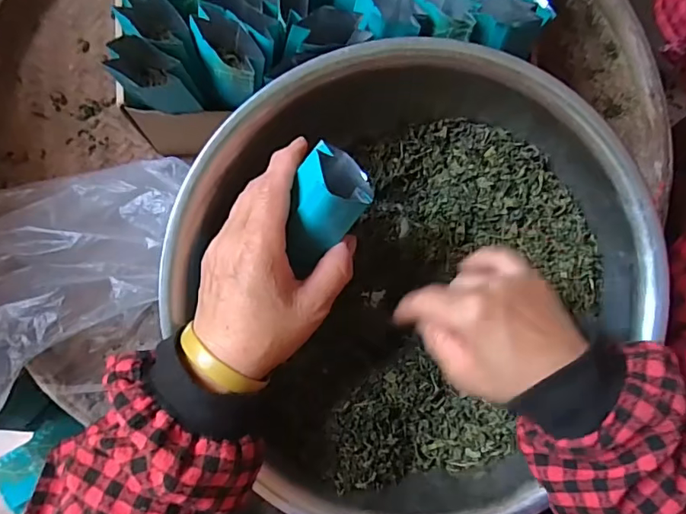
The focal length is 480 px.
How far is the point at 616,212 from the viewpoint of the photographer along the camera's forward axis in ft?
1.104

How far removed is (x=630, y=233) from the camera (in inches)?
12.96

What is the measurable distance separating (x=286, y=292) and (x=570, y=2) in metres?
0.433

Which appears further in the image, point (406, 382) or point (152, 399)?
point (406, 382)

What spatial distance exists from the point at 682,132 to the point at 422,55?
427 millimetres

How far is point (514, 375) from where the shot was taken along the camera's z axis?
27.7cm

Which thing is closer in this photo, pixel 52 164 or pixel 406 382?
pixel 406 382

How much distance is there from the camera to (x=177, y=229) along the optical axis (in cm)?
33.4

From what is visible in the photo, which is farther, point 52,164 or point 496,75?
point 52,164

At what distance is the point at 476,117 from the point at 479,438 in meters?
0.256

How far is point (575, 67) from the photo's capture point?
0.479 meters

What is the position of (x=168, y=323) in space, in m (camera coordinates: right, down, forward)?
(-0.116, 0.045, 0.329)

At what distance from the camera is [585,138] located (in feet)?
1.080

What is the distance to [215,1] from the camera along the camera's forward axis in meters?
0.337

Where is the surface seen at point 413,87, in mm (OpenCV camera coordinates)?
(55, -130, 383)

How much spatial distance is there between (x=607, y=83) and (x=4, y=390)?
565mm

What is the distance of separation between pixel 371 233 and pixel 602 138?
0.188 meters

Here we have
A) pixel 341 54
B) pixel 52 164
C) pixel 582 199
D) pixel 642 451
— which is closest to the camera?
pixel 642 451

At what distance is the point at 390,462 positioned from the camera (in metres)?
0.366

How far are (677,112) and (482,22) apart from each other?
393 mm

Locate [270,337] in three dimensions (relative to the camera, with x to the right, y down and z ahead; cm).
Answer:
(-4.2, 4.8, 28.2)

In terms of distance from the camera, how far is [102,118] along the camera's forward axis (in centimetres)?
47.1

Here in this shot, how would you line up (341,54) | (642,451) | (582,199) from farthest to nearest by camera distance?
(582,199), (341,54), (642,451)
